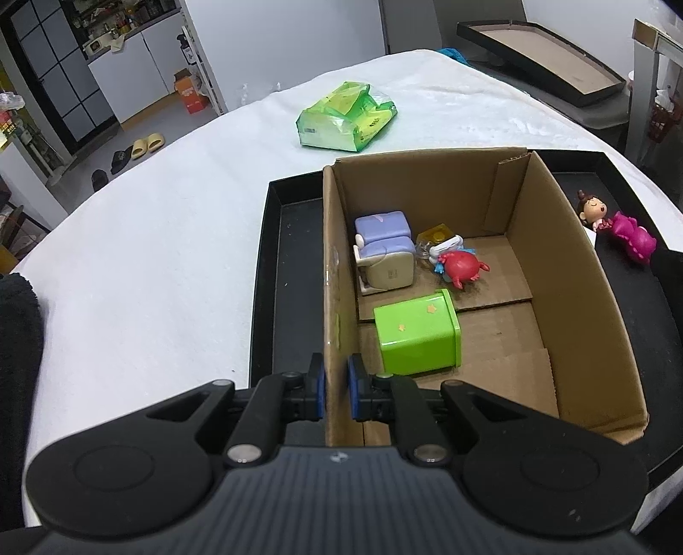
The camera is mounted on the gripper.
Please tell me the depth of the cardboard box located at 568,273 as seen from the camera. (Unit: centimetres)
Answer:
Roughly 15.9 centimetres.
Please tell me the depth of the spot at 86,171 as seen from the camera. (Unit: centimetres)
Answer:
Roughly 172.4 centimetres.
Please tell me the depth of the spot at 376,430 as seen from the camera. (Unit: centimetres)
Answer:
Roughly 18.3 centimetres.
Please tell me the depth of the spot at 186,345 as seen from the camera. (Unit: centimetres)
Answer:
Roughly 26.3 centimetres.
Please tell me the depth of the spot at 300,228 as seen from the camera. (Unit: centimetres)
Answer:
Roughly 30.9 centimetres.
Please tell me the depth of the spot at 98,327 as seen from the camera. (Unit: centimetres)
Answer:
Roughly 29.9 centimetres.
